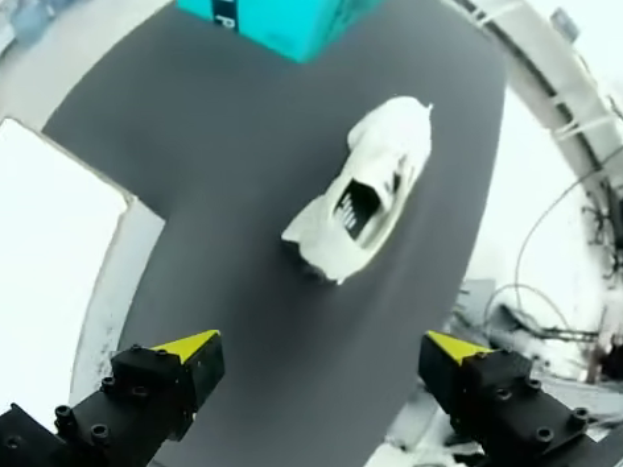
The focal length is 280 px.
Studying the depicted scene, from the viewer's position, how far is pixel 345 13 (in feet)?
1.118

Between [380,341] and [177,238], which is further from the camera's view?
[380,341]

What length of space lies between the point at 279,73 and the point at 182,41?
0.583 feet

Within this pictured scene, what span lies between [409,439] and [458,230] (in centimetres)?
91.4

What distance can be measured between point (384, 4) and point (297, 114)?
406mm

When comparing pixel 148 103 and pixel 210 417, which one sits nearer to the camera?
pixel 210 417

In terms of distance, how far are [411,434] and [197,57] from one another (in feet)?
4.218

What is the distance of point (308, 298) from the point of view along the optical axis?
330 millimetres

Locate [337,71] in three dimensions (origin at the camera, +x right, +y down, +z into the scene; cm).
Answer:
(3.9, -25.7, 39.0)

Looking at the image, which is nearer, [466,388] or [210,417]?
[466,388]

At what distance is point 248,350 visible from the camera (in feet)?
0.996

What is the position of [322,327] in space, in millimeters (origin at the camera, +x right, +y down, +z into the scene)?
(13, 116, 329)

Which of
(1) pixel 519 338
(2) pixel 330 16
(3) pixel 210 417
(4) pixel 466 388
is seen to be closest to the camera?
(4) pixel 466 388

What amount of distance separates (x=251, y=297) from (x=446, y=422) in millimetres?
1021

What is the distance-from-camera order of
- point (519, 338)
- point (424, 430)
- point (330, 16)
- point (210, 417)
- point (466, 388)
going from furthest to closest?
point (519, 338) > point (424, 430) > point (330, 16) > point (210, 417) > point (466, 388)

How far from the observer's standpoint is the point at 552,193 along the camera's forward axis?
169.0 centimetres

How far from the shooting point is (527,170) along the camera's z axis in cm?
160.6

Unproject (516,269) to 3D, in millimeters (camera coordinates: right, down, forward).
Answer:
(1308, 237, 1423)

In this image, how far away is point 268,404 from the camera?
29.7 centimetres

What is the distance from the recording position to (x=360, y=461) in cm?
31.0

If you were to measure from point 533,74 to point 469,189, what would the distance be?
10.171ft

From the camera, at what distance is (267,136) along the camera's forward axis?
0.347 m

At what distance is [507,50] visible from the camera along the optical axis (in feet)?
6.229
